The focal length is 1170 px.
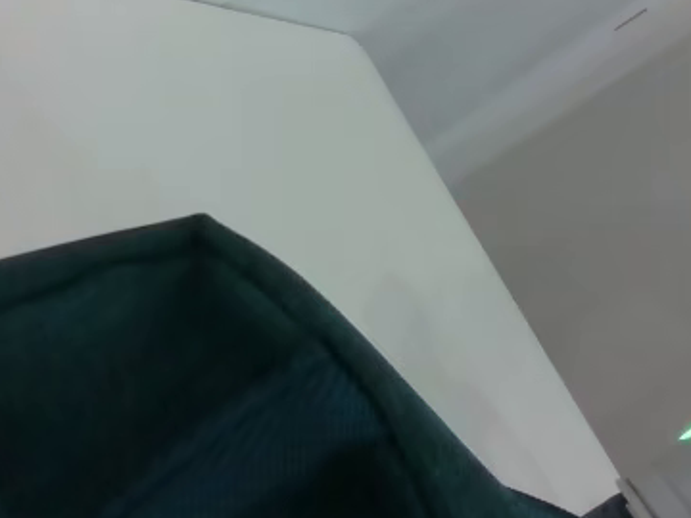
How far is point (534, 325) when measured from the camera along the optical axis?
1.576 metres

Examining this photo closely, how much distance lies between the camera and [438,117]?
1305 mm

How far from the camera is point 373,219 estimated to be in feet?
2.629

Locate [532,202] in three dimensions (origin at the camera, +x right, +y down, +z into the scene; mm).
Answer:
(247, -76, 1569)

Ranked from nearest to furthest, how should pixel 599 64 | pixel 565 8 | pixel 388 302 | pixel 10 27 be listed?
pixel 10 27, pixel 388 302, pixel 565 8, pixel 599 64

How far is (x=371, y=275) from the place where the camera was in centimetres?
75.0

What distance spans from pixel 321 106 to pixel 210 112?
0.159 meters

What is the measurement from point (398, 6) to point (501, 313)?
0.837 feet

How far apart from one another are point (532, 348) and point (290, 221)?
12.03 inches

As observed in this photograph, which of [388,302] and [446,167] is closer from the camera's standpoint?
[388,302]

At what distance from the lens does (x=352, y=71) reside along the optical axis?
2.999ft

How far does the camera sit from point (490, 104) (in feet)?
4.424

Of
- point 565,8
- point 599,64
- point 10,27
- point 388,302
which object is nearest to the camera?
point 10,27

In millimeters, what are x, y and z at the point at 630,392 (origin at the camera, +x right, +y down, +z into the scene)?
(366, 171, 1555)

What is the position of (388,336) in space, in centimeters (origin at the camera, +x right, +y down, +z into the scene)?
(2.6, 4.8, 72.6)

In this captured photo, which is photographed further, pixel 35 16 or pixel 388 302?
pixel 388 302

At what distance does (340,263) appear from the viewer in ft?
2.371

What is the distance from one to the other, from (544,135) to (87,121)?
1.063m

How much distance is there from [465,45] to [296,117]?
368 mm

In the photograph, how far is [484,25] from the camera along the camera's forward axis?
107.9 cm

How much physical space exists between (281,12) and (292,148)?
129mm

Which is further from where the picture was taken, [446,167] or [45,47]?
[446,167]

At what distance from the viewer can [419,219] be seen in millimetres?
874
